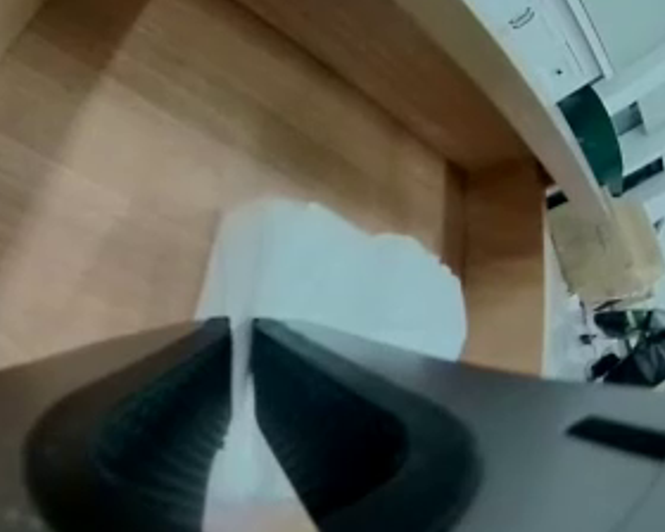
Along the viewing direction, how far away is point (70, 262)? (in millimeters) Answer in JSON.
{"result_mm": 106}

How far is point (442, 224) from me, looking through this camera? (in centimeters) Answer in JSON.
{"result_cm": 27.5}

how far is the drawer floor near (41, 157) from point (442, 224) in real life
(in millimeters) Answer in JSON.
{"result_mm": 257}

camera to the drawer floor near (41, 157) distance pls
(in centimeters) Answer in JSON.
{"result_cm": 9.6}

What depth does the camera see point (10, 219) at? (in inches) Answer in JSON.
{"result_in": 3.6}

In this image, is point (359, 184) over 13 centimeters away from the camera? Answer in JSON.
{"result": true}

